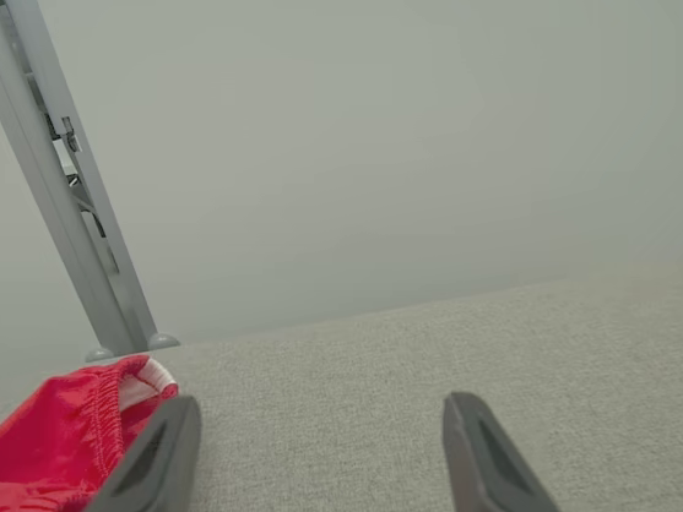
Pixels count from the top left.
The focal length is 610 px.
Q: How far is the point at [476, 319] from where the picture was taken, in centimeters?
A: 40.7
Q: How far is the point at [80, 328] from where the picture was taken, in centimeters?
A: 71.4
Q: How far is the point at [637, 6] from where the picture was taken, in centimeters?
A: 62.6
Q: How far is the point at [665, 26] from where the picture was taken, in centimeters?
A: 63.3
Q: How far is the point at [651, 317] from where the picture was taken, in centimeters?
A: 37.4
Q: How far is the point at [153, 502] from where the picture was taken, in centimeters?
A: 7.6
